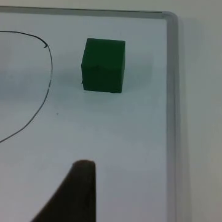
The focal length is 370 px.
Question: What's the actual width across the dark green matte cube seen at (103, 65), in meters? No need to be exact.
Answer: Close to 0.05 meters.

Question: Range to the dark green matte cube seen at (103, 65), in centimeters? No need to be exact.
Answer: Close to 45 centimeters.

